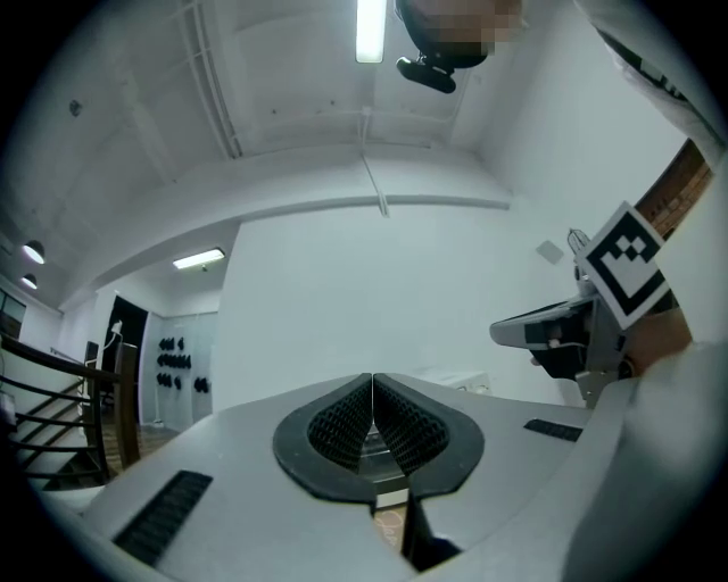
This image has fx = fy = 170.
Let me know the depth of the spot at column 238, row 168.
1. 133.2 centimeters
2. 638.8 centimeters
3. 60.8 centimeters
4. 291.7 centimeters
1. 133.2 centimeters
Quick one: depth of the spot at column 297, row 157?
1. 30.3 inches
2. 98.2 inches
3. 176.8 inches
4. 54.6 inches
4. 54.6 inches
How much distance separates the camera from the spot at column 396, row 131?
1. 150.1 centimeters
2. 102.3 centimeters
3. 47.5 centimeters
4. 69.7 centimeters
1. 150.1 centimeters
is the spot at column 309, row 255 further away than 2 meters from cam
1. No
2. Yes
1. No
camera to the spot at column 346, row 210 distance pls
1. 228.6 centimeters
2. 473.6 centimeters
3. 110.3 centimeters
3. 110.3 centimeters
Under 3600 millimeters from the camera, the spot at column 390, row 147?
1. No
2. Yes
2. Yes
